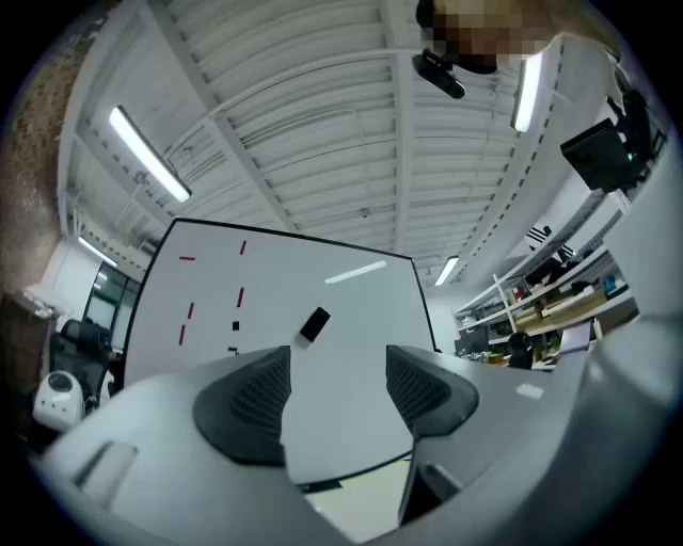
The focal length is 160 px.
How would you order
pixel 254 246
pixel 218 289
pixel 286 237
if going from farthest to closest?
pixel 286 237, pixel 254 246, pixel 218 289

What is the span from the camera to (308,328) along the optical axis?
495mm

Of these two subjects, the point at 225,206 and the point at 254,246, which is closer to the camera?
the point at 254,246

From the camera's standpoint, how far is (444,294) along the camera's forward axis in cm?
400.9

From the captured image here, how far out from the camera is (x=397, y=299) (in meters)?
0.71

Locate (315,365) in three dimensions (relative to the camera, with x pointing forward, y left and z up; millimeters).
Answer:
(463, 82, -299)

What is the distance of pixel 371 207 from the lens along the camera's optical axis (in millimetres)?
2089

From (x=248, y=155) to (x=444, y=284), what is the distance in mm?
5080

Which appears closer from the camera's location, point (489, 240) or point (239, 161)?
point (239, 161)

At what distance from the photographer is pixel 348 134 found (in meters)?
1.26

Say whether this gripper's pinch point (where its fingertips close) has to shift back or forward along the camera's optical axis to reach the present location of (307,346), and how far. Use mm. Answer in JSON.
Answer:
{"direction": "forward", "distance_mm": 375}

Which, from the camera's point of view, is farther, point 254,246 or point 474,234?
point 474,234

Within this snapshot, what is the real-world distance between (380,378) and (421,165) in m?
2.02

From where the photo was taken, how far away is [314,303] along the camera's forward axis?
1.852 ft

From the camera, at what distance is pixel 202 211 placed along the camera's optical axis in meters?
1.84

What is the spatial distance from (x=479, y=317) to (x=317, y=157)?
15.570ft

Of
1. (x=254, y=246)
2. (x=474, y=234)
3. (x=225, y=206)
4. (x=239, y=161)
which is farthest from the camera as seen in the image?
(x=474, y=234)

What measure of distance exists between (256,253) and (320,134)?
55.15 inches

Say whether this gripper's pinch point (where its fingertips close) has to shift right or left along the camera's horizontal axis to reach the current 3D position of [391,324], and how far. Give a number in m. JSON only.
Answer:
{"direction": "right", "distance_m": 0.199}

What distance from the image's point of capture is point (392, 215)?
2.25 m

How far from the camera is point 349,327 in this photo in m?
0.57

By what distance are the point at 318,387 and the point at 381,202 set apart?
2134 mm

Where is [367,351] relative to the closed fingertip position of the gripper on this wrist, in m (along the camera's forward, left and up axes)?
(0.436, -0.088, -0.240)

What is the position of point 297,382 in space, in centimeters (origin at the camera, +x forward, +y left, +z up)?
(41.8, 13.2, -33.5)

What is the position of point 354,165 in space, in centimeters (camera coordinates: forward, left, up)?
(155.7, -14.6, 113.6)

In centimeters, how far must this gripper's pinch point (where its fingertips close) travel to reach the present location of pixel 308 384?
44.5

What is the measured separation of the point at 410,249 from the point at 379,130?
2218mm
